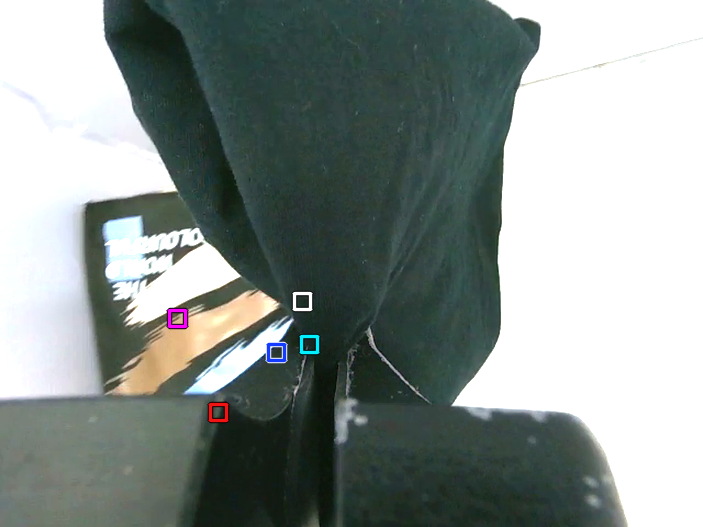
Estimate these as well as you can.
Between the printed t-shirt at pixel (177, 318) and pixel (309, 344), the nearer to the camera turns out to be pixel (309, 344).
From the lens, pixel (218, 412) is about 1.4 in away.
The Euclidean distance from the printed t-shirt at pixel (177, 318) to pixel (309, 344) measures 10.1 in.
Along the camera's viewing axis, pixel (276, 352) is 3.9 in out.
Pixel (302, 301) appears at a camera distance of 4.1 in.
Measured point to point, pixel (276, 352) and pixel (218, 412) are 2.6 in apart.
